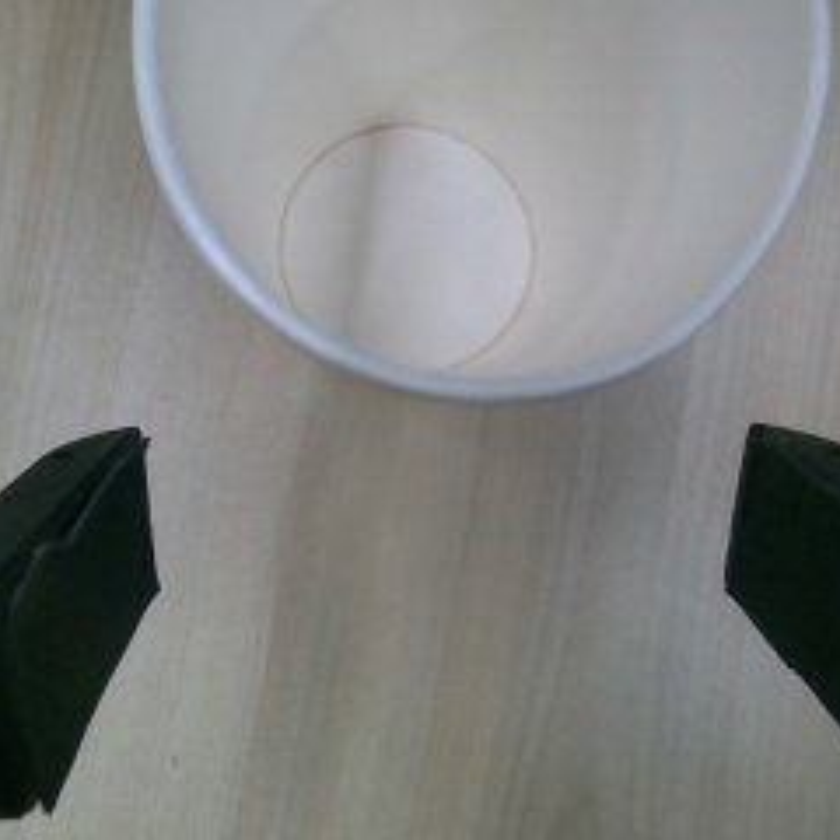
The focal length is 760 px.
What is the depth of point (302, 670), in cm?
16.6
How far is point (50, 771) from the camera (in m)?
0.069
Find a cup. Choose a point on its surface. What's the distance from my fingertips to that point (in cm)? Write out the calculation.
Where the fingertips would meet: pixel (433, 470), depth: about 11.4 cm
Cup: pixel (477, 180), depth: about 17.5 cm
Forward = object depth - fingertip depth = 17.5 - 11.4 = 6.1 cm
Right of the fingertips: about 1.6 cm
Down from the fingertips: about -6.3 cm
Straight-line distance = sqrt(forward^2 + right^2 + down^2) = sqrt(6.1^2 + 1.6^2 + (-6.3)^2) = 8.9 cm
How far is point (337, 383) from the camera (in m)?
0.170
